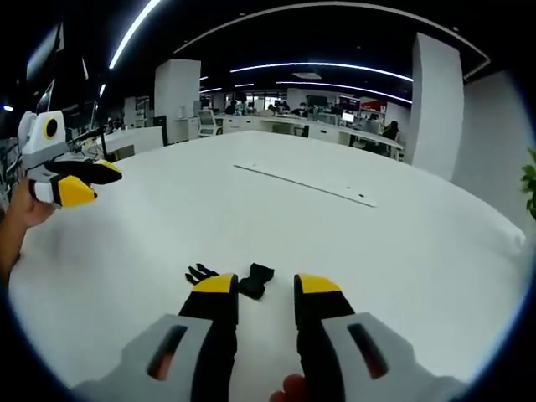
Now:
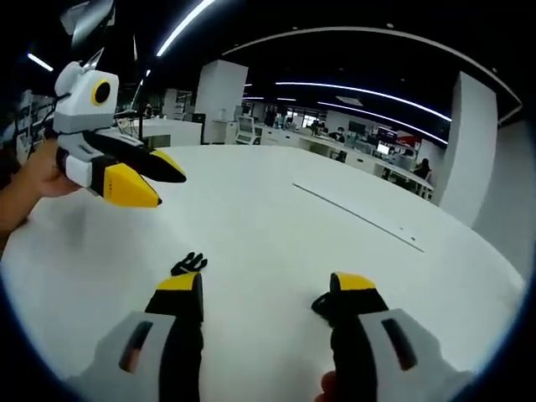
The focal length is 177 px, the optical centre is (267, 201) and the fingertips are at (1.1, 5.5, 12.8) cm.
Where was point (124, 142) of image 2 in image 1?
[74, 161]
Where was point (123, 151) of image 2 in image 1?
[72, 167]
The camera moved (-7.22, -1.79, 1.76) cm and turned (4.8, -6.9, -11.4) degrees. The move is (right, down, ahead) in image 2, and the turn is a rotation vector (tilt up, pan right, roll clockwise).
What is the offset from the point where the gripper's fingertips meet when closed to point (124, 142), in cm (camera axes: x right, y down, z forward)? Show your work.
Match in image 1: (74, 161)
Lens distortion: too large to triangulate
Depth by eye ~ 13.4 cm
Right of the camera ~ -15.3 cm
Down from the camera ~ -6.3 cm
Offset = (right, down, depth) - fingertips = (-15.3, -6.3, 13.4) - (1.1, 5.5, 12.8) = (-16.4, -11.8, 0.6) cm
Between the fingers? no
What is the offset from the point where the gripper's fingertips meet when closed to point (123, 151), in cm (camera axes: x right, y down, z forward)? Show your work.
Match in image 1: (72, 167)
Lens distortion: too large to triangulate
Depth by eye ~ 13.6 cm
Right of the camera ~ -15.4 cm
Down from the camera ~ -5.4 cm
Offset = (right, down, depth) - fingertips = (-15.4, -5.4, 13.6) - (1.1, 5.5, 12.8) = (-16.5, -10.9, 0.8) cm
Between the fingers? no
